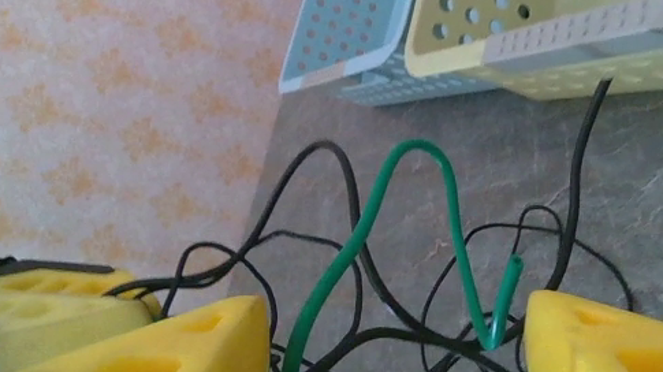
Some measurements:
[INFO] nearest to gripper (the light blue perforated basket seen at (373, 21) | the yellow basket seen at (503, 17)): The yellow basket.
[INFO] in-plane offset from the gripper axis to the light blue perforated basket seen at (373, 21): Left by 0.7 inches / down by 2.4 inches.
